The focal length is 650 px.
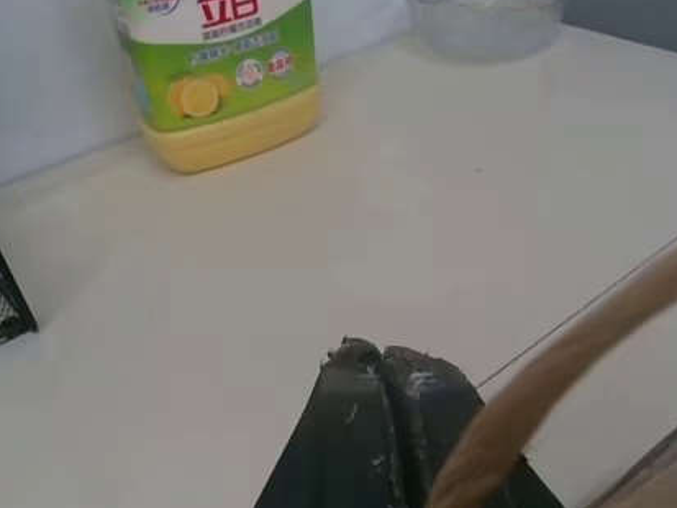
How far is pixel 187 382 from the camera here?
324mm

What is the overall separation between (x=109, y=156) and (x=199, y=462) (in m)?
0.323

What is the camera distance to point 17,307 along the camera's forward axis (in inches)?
13.87

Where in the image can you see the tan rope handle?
(623,315)

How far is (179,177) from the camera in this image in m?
0.493

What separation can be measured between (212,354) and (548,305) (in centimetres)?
18.1

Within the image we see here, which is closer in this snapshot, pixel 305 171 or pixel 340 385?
pixel 340 385

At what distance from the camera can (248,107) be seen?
48.0 cm

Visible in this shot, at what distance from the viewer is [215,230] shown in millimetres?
433

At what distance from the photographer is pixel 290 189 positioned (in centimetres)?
46.9

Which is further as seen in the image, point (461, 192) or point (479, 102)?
point (479, 102)

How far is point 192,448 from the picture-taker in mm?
291

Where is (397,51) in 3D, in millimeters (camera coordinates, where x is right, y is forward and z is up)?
(58, 657, 199)

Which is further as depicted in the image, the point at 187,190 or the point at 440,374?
the point at 187,190

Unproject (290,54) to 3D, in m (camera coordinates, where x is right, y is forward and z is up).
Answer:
(-0.035, 0.482, 0.144)

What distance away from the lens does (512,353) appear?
0.322 metres

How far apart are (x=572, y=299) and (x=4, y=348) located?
31.6cm

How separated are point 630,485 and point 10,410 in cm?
28.9
